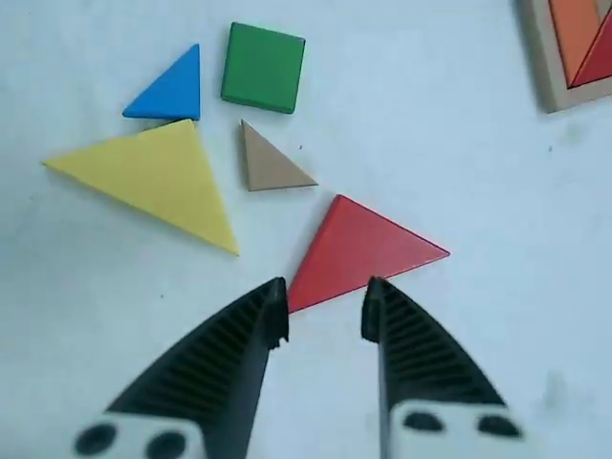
Say how far pixel (241, 171) is from the square wooden tray @ (544, 67). Use mm. Reply in plain English.
Looks like 163 mm.
Calculate the distance from the flat red wooden triangle @ (358, 249) to pixel (284, 255). Use mm. Reply in plain English.
Roughly 37 mm in a straight line.
Let me know the depth of the square wooden tray @ (544, 67). Use mm. Reply in plain English.
Somewhere near 221 mm.
the depth at the flat red wooden triangle @ (358, 249), in mm? Reply in plain English.
Roughly 211 mm from the viewpoint.
Is distance camera to pixel (309, 189) smaller than 390 mm? Write 1 for yes and 0 for no.
1
